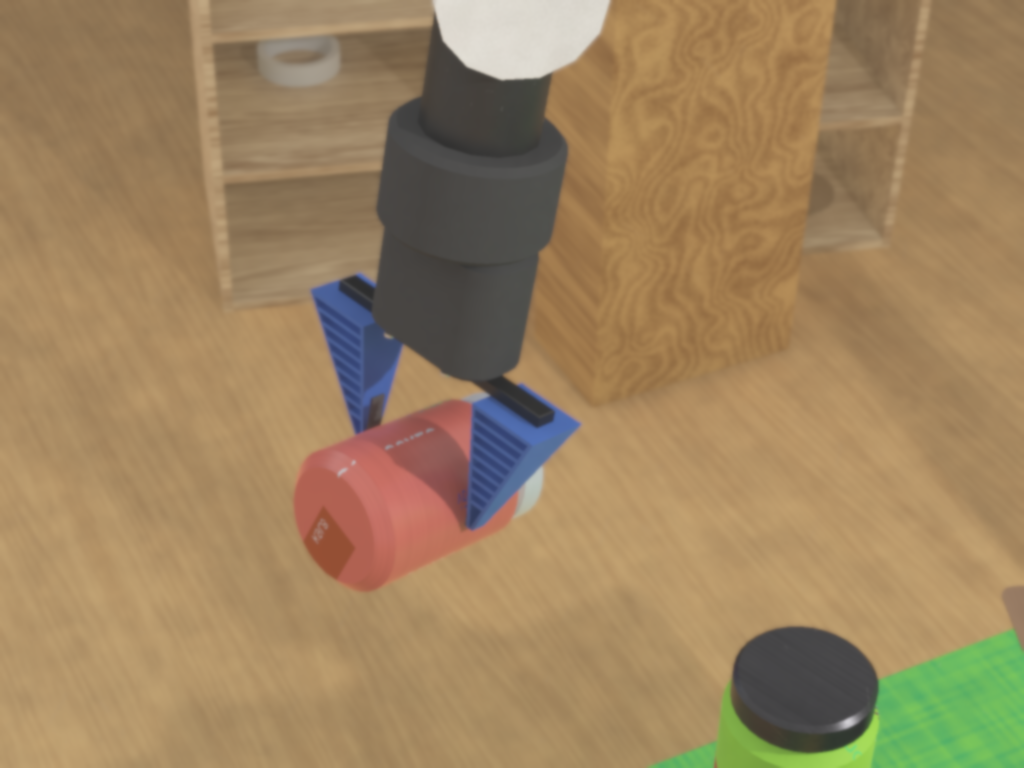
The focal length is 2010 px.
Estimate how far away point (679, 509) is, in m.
1.964
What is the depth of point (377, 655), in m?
1.803
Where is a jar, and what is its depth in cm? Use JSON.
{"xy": [799, 703], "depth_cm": 75.2}
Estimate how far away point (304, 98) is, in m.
2.219
